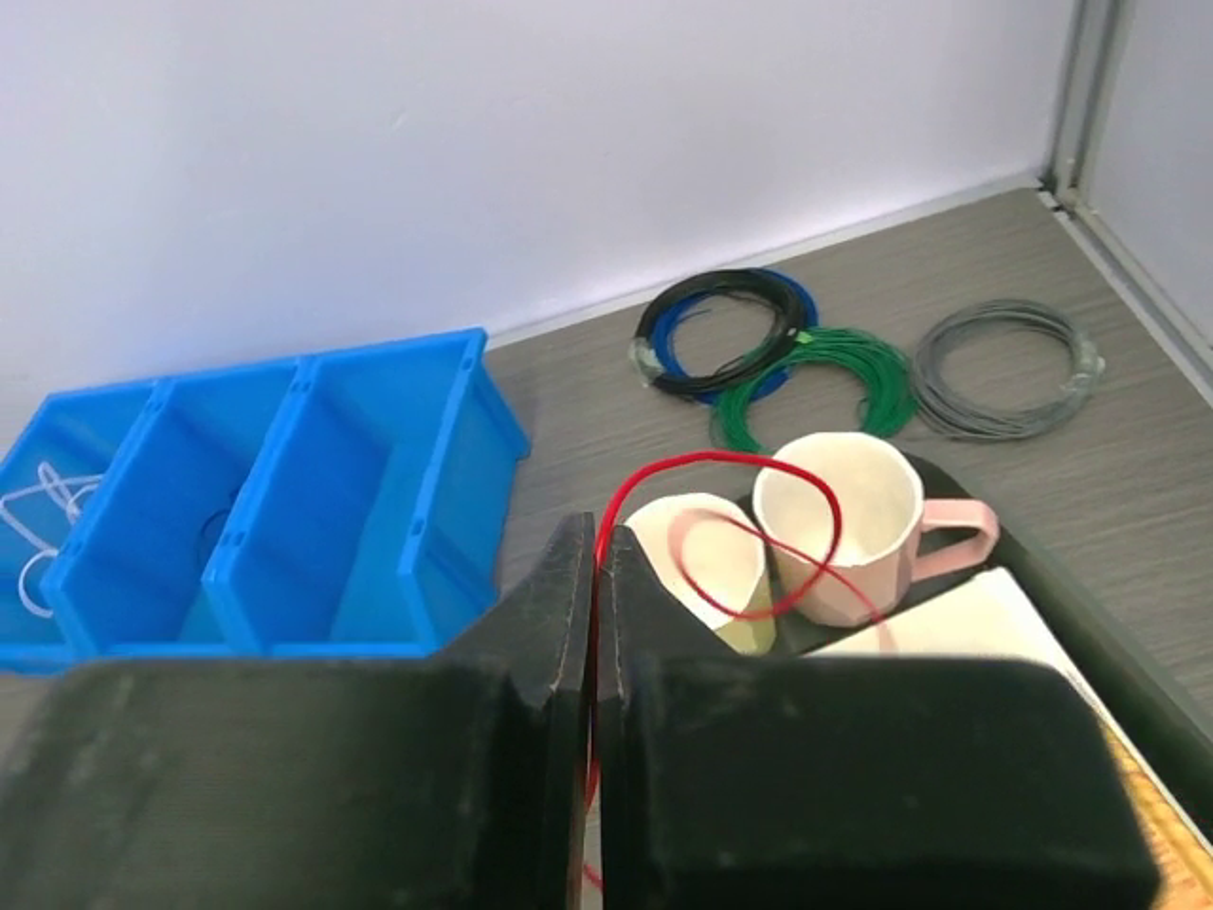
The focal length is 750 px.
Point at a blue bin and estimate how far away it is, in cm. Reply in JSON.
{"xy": [69, 444], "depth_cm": 68.7}
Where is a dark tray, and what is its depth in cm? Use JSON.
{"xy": [1147, 702], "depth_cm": 34.8}
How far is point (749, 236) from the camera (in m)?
0.68
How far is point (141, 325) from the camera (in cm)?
68.7
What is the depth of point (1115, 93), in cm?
55.8
